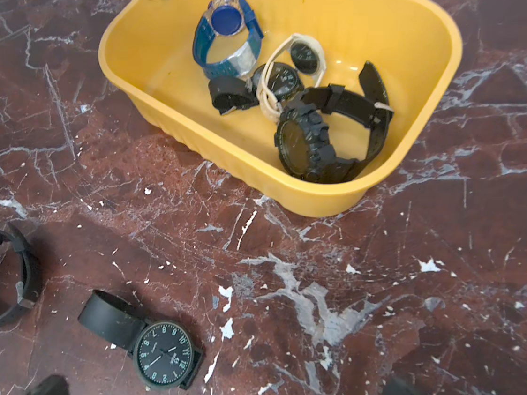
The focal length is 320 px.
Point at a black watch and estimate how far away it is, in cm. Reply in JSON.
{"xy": [162, 351], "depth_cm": 21.3}
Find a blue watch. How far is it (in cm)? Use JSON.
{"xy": [228, 15], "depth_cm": 30.3}
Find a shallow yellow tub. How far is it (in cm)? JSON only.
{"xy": [369, 21], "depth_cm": 24.7}
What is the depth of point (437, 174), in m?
0.24
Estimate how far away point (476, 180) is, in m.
0.23
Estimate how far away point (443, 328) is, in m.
0.20
